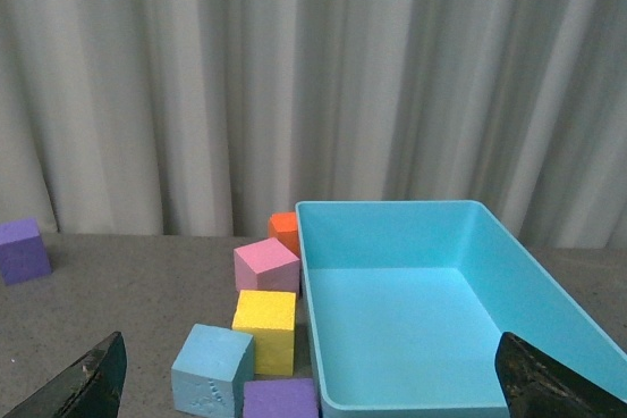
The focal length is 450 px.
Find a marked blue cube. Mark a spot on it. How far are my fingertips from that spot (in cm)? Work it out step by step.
Where the fingertips would meet: pixel (300, 344), depth ≈ 10.0 cm
Marked blue cube: pixel (213, 370), depth ≈ 39.4 cm
Forward = object depth - fingertip depth = 39.4 - 10.0 = 29.4 cm
Right of the fingertips ≈ -5.2 cm
Down from the fingertips ≈ 8.9 cm
Distance = √(forward² + right² + down²) = √(29.4² + (-5.2)² + 8.9²) = 31.2 cm
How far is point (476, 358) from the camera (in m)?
0.481
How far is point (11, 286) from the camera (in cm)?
60.3
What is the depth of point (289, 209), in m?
0.703
